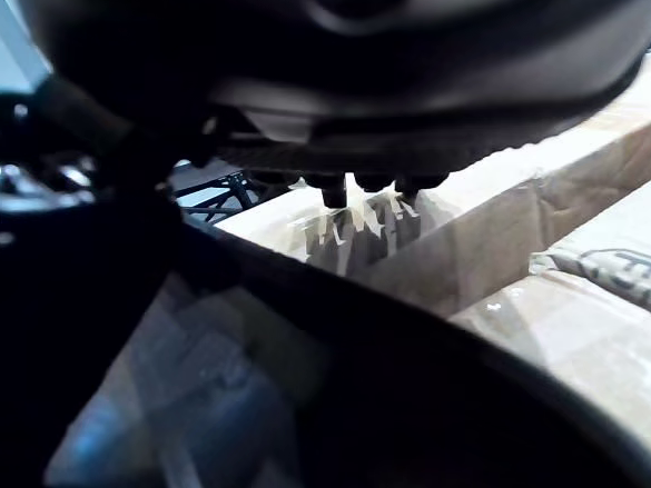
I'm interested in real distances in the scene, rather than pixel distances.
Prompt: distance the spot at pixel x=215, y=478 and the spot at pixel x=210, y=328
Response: 3.5 cm

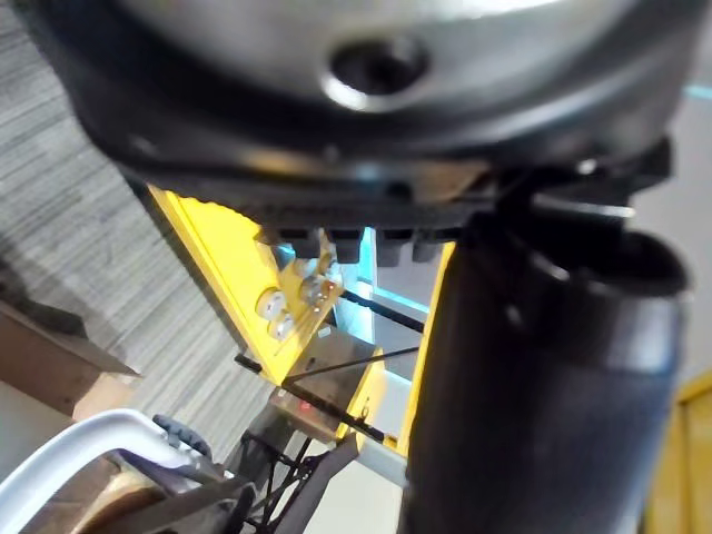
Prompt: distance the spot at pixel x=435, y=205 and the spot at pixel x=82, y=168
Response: 89.9 cm

